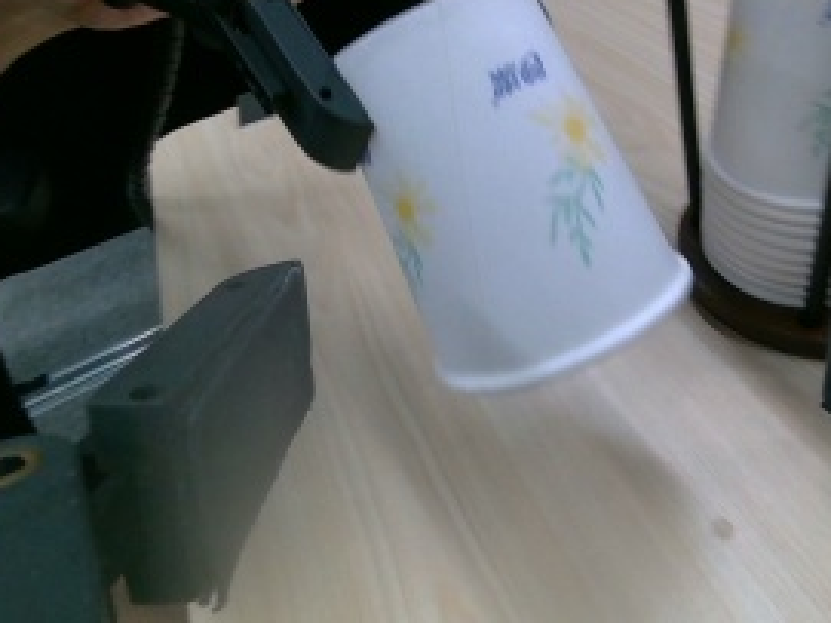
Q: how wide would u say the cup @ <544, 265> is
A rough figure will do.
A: 5 centimetres
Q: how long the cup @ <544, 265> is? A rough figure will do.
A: 8 centimetres
